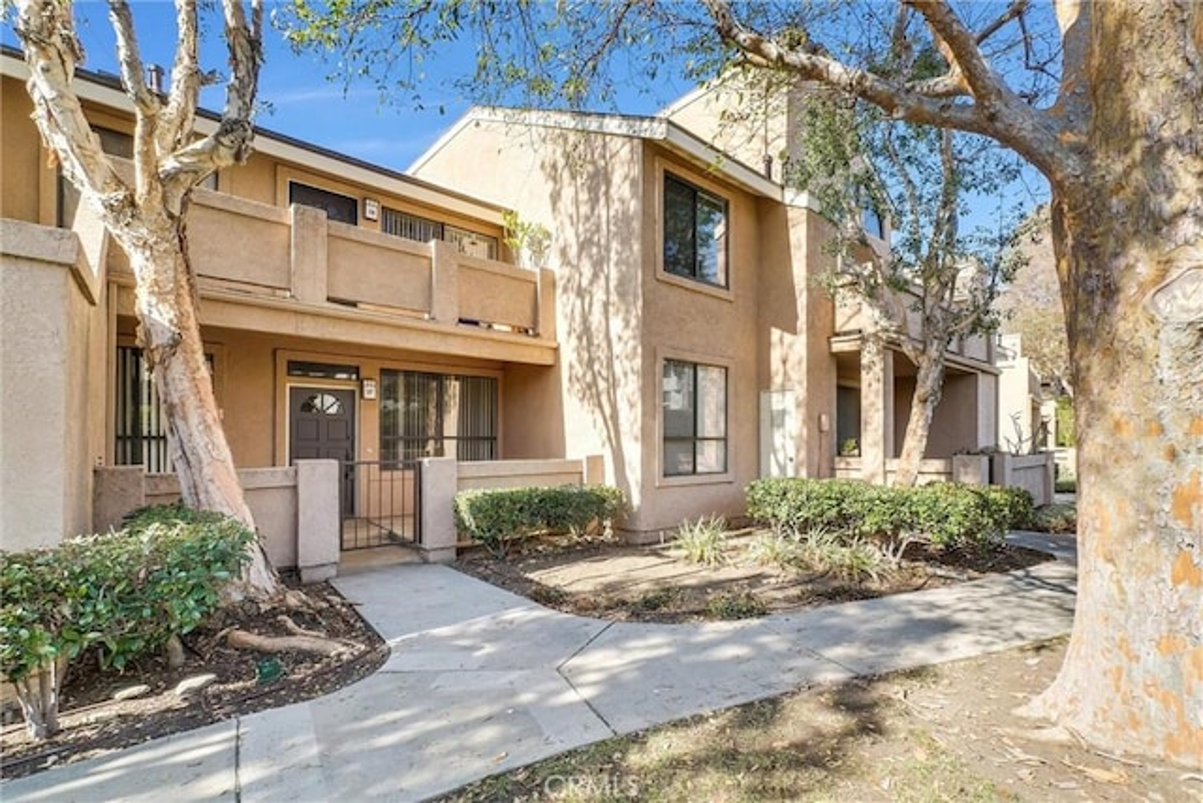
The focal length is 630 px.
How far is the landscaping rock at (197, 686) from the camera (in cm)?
439.3
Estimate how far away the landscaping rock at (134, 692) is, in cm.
430.5
